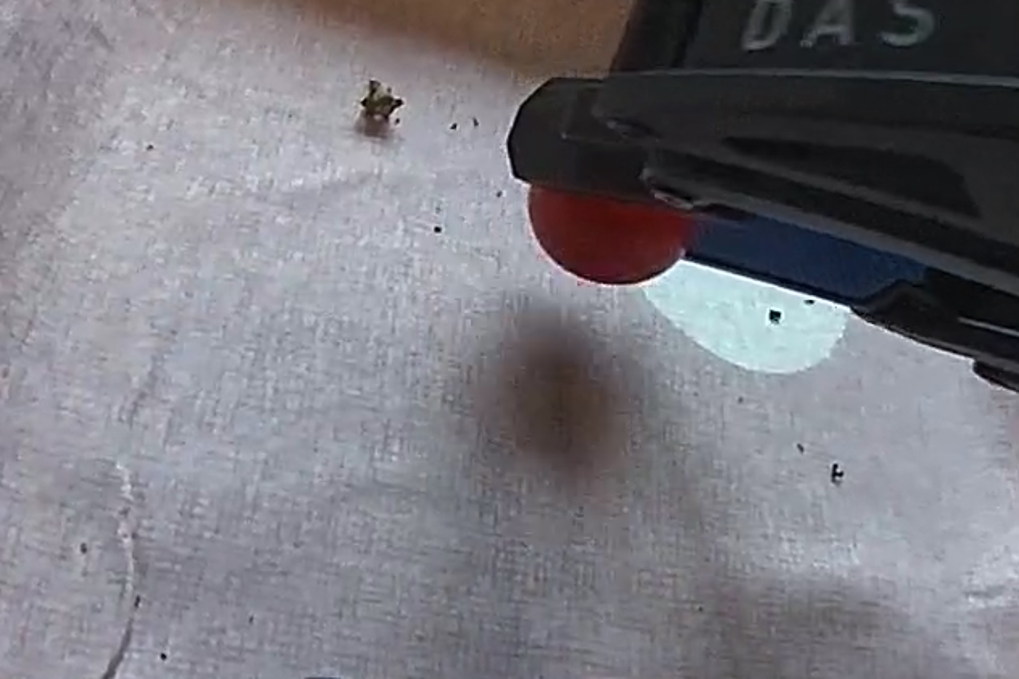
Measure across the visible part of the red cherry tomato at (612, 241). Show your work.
Real size ≈ 2.5 cm
Endpoints: (532, 229), (683, 252)
Apparent size = √((683 − 532)² + (252 − 229)²) = 153 px
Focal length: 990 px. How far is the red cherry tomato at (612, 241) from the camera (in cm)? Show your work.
Depth = focal length × real size / apparent size = 990 × 2.5 / 153 = 16.2 cm
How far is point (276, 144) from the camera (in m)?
0.168
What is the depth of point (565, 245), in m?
0.159
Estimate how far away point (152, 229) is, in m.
0.151
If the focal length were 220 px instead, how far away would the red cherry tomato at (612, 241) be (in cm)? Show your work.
Depth = focal length × real size / apparent size = 220 × 2.5 / 153 = 3.6 cm
